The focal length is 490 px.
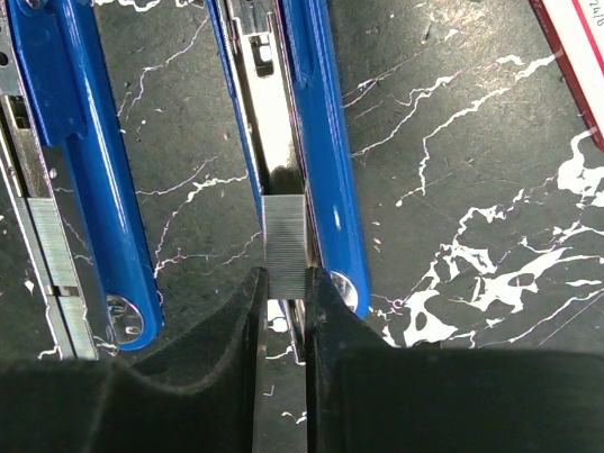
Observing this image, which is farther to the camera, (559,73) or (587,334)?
(587,334)

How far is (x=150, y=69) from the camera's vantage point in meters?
0.161

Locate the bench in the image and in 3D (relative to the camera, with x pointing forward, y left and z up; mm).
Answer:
(512, 226), at (174, -76, 0)

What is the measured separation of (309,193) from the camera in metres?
0.149

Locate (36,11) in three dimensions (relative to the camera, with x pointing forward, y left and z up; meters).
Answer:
(0.135, 0.074, 0.060)

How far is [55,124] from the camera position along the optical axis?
14.9 centimetres

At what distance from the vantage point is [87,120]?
0.162 m

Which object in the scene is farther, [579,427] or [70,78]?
[70,78]

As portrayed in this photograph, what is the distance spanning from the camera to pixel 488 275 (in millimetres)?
185

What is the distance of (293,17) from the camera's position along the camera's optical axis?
0.414 ft

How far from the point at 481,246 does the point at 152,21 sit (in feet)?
0.450

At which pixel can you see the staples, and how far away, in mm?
(286,246), 144 mm

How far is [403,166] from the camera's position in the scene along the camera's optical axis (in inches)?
6.58

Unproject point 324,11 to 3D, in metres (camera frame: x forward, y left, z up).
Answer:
(0.131, -0.006, 0.058)

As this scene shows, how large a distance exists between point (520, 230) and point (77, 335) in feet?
0.547

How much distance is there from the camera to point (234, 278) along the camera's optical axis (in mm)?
201

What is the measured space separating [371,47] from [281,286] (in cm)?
7.8

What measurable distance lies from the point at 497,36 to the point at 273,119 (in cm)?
7.1

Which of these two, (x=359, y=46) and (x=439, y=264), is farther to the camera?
(x=439, y=264)
